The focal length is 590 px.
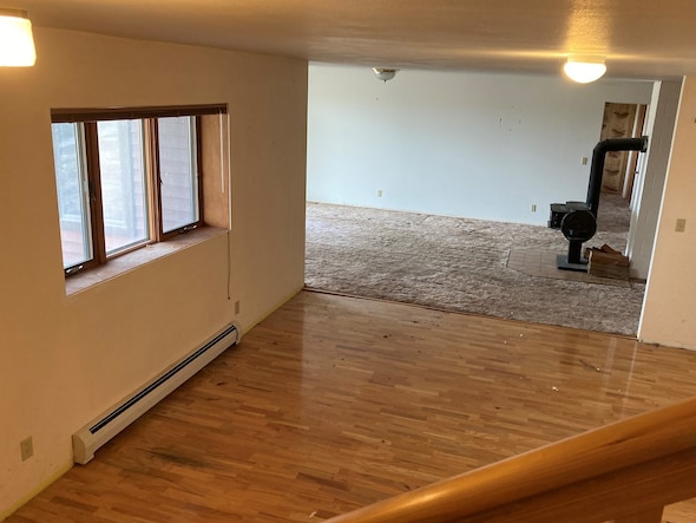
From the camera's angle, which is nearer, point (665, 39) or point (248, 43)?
point (665, 39)

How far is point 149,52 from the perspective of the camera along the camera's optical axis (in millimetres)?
3304

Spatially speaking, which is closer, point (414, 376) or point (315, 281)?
point (414, 376)

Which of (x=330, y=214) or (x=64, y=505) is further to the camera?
(x=330, y=214)

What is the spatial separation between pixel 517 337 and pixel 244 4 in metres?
3.98

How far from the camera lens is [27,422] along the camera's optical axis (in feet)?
9.08

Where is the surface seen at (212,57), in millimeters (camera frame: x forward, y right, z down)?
(3911, -894, -1351)

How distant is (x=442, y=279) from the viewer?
6360 millimetres

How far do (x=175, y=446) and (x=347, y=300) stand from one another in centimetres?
266

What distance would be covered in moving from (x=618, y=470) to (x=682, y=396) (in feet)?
13.7

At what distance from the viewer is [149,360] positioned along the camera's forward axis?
12.2 ft

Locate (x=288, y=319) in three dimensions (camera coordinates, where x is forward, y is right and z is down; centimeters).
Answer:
(518, -52, 51)

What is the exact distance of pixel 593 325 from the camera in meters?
5.20

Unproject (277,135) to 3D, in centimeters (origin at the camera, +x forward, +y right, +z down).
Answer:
(503, -60, -108)

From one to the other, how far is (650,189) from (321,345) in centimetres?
423

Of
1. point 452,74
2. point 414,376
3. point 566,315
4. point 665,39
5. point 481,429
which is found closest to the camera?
point 665,39

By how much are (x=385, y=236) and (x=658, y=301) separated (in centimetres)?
395

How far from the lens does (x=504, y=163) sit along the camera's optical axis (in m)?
9.21

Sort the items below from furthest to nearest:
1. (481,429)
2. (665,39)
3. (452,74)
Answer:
(452,74), (481,429), (665,39)

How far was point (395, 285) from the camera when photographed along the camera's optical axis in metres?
6.13

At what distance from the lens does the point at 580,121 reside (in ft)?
28.8

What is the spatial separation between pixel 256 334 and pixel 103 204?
180 centimetres

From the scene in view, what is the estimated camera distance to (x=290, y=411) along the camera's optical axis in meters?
3.69
